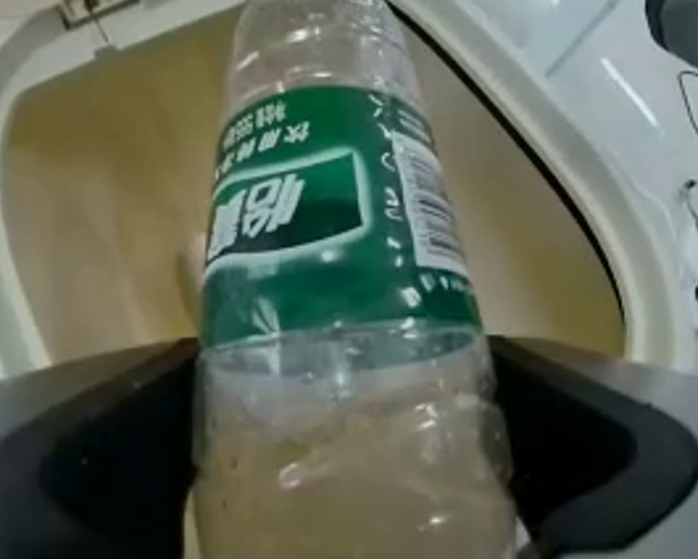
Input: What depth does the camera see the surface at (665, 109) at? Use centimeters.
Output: Estimated at 68 cm.
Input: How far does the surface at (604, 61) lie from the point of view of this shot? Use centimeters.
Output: Around 67 cm.
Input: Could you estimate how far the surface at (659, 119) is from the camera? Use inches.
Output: Close to 26 in.
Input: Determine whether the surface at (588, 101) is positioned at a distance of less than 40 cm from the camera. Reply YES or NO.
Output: NO
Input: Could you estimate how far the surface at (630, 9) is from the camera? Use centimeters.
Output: That's 74 cm.
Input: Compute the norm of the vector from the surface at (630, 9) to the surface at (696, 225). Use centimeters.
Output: roughly 61 cm
